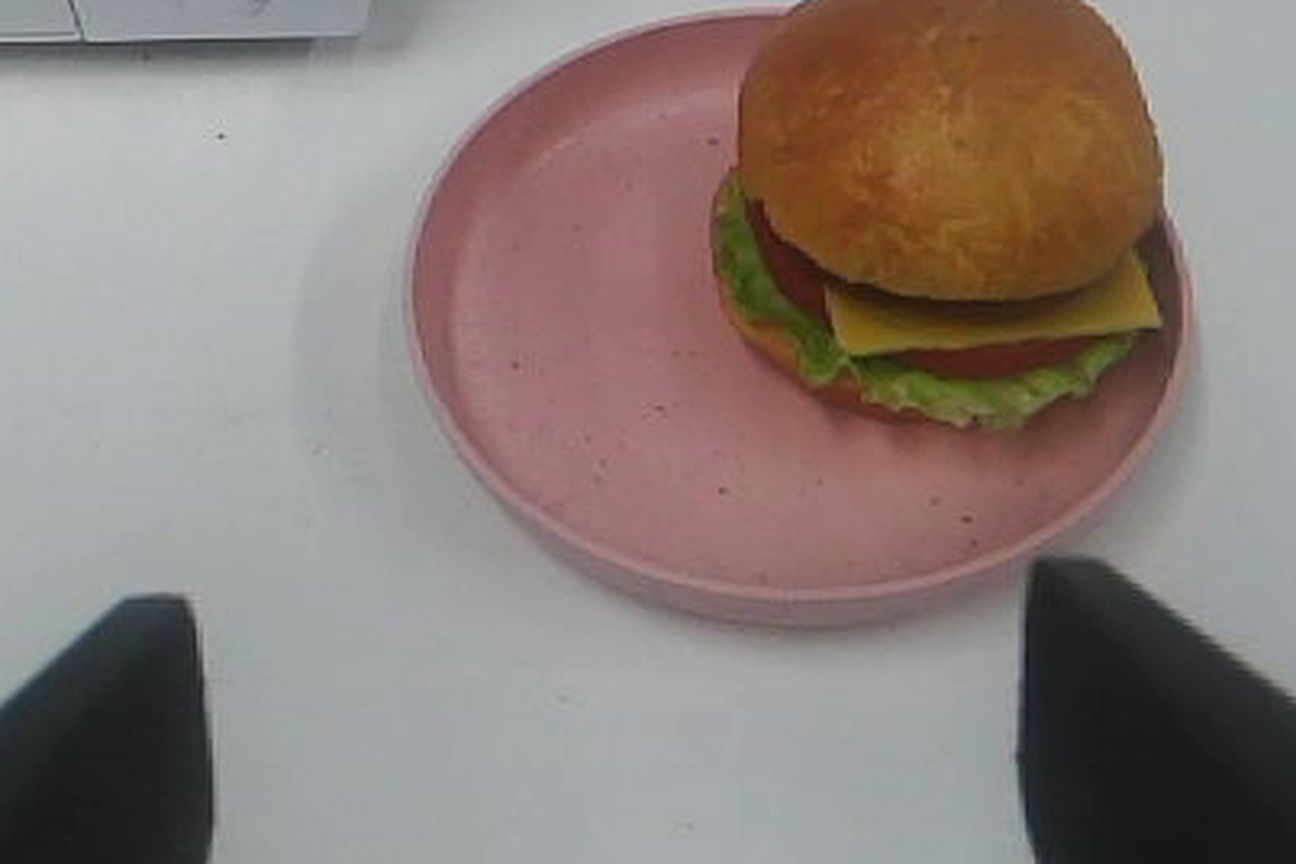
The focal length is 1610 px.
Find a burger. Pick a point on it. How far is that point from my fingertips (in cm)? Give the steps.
Where the fingertips would meet: pixel (595, 688), depth ≈ 12.0 cm
Burger: pixel (936, 198), depth ≈ 38.0 cm
Ahead = object depth − fingertip depth = 38.0 − 12.0 = 26.0 cm
Right of the fingertips ≈ 8.1 cm
Down from the fingertips ≈ -4.8 cm
Total distance = √(ahead² + right² + down²) = √(26.0² + 8.1² + (-4.8)²) = 27.7 cm
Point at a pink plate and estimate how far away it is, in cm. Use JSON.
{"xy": [594, 388], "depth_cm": 45.0}
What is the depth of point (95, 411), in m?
0.454
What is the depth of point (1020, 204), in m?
0.378
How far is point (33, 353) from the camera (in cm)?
46.7
